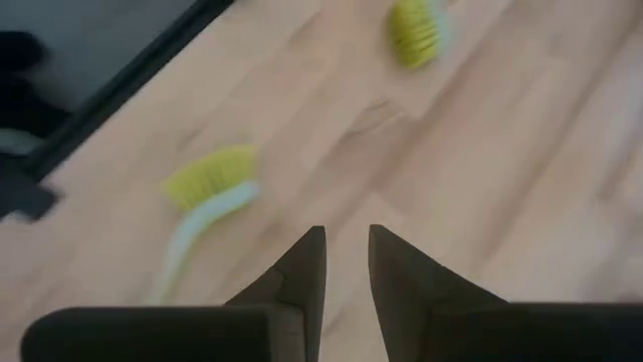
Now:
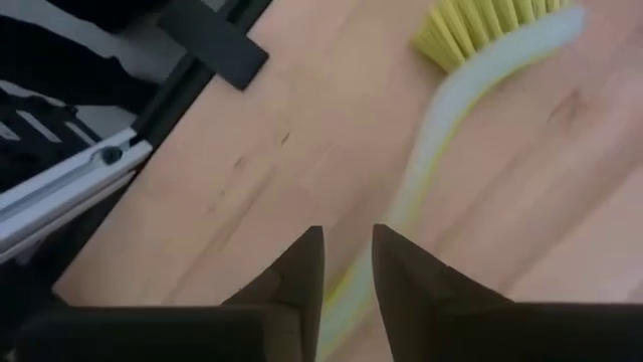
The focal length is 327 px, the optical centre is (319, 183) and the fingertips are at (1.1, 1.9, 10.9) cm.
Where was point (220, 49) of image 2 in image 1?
[11, 195]
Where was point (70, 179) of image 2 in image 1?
out of view
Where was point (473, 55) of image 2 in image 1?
[196, 206]
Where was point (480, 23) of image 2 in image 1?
[200, 189]
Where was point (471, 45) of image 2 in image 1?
[194, 201]
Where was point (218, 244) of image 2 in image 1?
out of view
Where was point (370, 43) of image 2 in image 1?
[139, 194]
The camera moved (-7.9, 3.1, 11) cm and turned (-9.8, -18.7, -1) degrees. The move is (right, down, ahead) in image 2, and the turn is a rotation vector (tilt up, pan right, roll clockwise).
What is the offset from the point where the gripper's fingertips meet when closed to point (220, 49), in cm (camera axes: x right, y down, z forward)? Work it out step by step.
In image 1: (11, 195)
Lens distortion: small
With the camera's turn undone = (11, 195) rotated by (9.8, 18.7, 1) degrees = (168, 138)
Disparity in y = 138 - 49 = 89 px
Pixels from centre = 138 - 183 = -45 px
Depth = (focal length * move down - pixels from centre * move ahead) / disparity = (327 * 3.1 - (-45) * 11) / 89 = (1013.7 - (-495)) / 89 = 1508.7 / 89 = 17.0 cm
Right of the camera = (x - centre x) * depth / focal length = (220 - 319) * 17.0 / 327 = -5.1 cm
Down from the camera = (y - centre y) * depth / focal length = (49 - 183) * 17.0 / 327 = -7.0 cm
Offset = (right, down, depth) - fingertips = (-5.1, -7.0, 17.0) - (1.1, 1.9, 10.9) = (-6.2, -8.9, 6.1) cm
Between the fingers? no
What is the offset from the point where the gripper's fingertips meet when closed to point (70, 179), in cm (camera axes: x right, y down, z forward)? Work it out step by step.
In image 1: out of view, so can't triangulate
Depth: about 15.6 cm
Right of the camera = (x - centre x) * depth / focal length = (70 - 319) * 15.6 / 327 = -11.9 cm
Down from the camera = (y - centre y) * depth / focal length = (179 - 183) * 15.6 / 327 = -0.2 cm
Offset = (right, down, depth) - fingertips = (-11.9, -0.2, 15.6) - (1.1, 1.9, 10.9) = (-13.0, -2.1, 4.7) cm
Between the fingers? no
